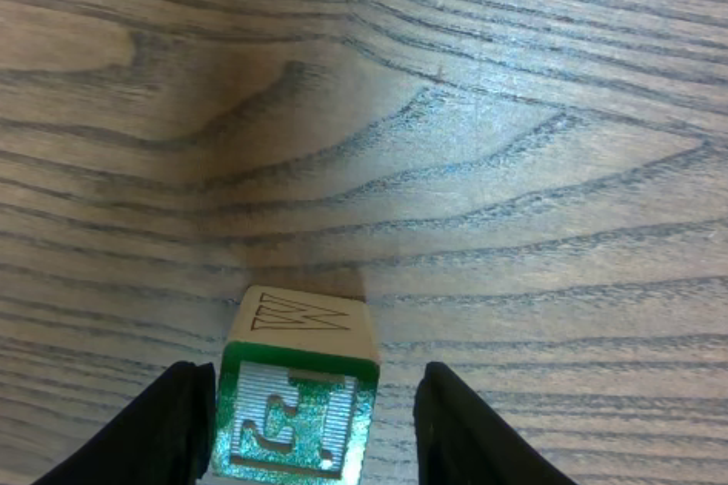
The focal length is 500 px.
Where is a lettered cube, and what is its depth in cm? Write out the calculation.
Pixel: (300, 353)
Edge pixels: (221, 377), (373, 401)
Apparent span = sqrt((373 - 221)**2 + (401 - 377)**2) = 154 px
Real span ~ 2.9 cm
Depth = focal length * real span / apparent span = 500 * 2.9 / 154 = 9.4 cm
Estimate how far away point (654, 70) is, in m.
0.11
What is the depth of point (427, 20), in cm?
11.2
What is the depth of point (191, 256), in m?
0.12
